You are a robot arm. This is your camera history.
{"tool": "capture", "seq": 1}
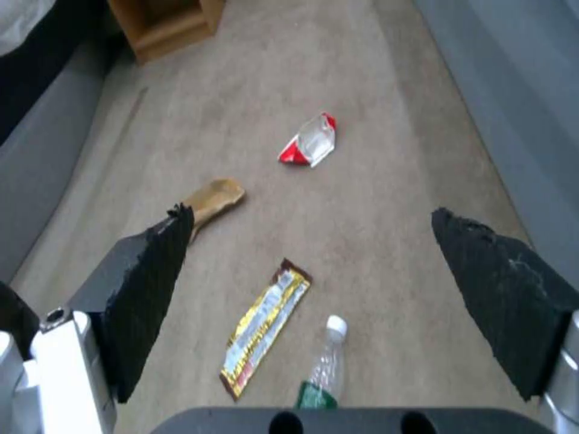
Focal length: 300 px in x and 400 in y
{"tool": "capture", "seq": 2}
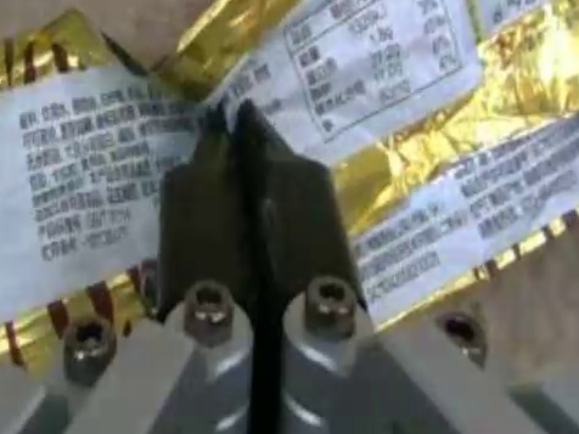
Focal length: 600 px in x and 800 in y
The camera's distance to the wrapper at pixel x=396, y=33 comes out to 0.145 meters.
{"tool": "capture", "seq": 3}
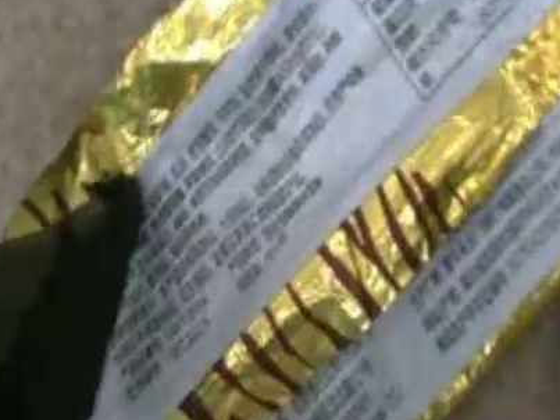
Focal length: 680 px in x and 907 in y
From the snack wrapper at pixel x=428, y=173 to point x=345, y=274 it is 0.018 meters.
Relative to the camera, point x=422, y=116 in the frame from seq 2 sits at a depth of 0.151 meters.
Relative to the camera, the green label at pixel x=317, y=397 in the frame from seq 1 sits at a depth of 0.399 meters.
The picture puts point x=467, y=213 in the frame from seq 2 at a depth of 0.152 meters.
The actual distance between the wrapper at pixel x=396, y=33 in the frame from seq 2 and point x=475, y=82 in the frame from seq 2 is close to 0.023 meters.
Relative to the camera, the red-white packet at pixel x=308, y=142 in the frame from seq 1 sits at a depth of 0.720 meters.
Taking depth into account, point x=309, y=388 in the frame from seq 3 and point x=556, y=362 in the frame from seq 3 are 0.041 meters apart.
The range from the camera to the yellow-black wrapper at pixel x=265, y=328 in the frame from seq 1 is 0.531 meters.
